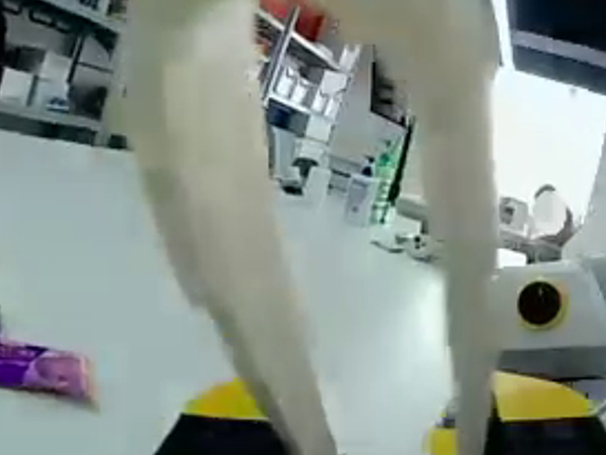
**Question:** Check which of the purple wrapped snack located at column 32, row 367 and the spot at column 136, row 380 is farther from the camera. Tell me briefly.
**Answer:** The spot at column 136, row 380, I'd say.

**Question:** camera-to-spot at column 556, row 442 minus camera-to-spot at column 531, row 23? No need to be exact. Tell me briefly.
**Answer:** Something like -4189 millimeters.

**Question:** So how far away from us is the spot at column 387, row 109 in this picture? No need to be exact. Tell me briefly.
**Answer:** About 2062 millimeters.

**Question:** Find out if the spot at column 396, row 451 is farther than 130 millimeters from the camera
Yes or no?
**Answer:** yes

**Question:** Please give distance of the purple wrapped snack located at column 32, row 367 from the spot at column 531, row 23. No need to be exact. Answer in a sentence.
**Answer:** That's roughly 5289 millimeters.

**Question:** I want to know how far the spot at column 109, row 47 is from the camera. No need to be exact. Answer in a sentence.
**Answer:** That's 2811 millimeters.

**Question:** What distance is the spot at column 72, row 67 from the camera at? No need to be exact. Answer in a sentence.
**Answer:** I'd say 2571 millimeters.

